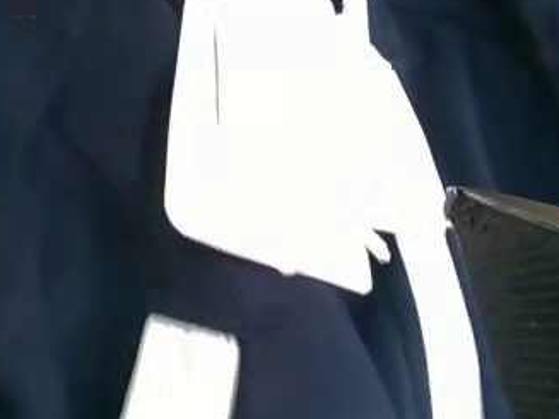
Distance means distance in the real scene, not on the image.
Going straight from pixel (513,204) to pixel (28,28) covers 12 cm.
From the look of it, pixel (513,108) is 25 cm from the camera.
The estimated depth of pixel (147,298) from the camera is 16 cm.
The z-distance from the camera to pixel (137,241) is 16 cm.
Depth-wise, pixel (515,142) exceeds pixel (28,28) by 9 cm.
